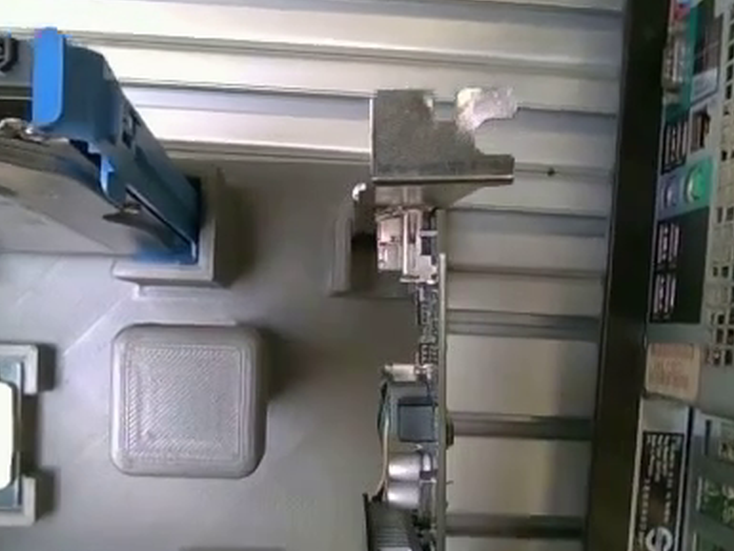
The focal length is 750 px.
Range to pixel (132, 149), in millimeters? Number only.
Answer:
155
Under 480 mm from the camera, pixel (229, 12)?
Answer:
Yes.
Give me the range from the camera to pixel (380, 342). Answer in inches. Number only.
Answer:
10.9
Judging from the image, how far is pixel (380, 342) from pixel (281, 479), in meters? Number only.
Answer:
0.063
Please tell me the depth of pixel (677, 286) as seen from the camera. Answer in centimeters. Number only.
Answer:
25.2
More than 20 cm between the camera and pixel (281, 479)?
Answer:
Yes.
